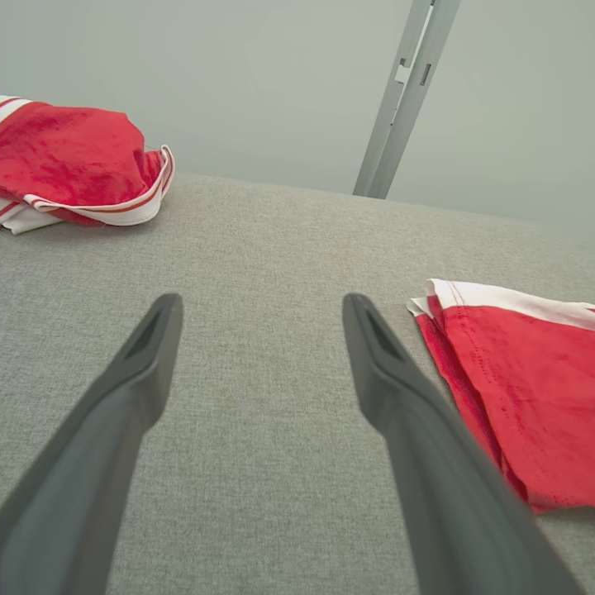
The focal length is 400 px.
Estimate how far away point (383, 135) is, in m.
0.756
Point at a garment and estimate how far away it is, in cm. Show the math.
Location: (30, 164)
Edge pixels: (24, 231), (42, 102)
Size in pixels = sqrt((42 - 24)^2 + (231 - 102)^2) = 130 px
Physical size: about 10.3 cm
Distance from the camera = focal length * physical size / size in pixels = 400 * 10.3 / 130 = 31.7 cm
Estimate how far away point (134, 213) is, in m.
0.320
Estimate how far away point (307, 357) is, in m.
0.256
